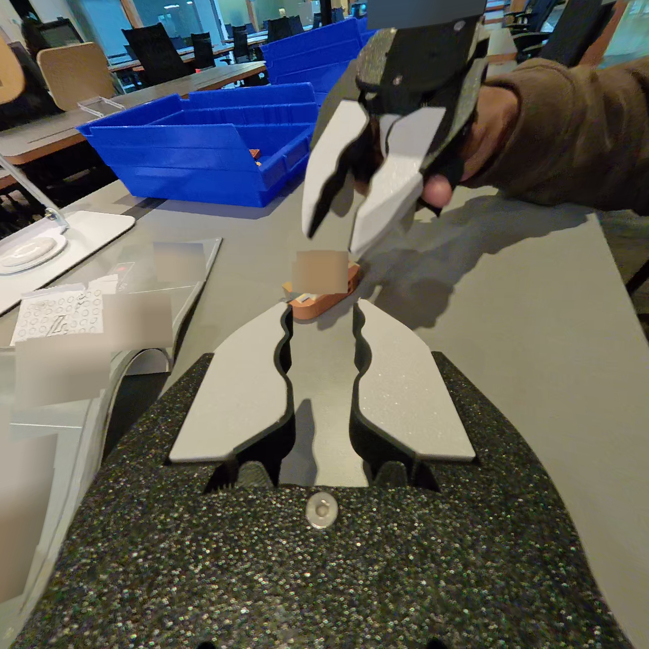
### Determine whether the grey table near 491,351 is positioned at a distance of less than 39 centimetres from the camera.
yes

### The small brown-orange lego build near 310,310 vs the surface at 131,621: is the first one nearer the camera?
no

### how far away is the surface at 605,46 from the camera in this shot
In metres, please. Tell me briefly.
The surface at 605,46 appears at a camera distance of 1.070 metres.

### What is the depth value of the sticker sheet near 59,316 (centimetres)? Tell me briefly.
Seen from the camera, the sticker sheet near 59,316 lies at a depth of 23.7 centimetres.

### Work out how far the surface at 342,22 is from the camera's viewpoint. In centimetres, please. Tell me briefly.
The range from the camera to the surface at 342,22 is 50.2 centimetres.

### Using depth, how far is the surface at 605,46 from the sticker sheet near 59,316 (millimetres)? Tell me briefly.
The distance of the surface at 605,46 from the sticker sheet near 59,316 is about 1912 millimetres.

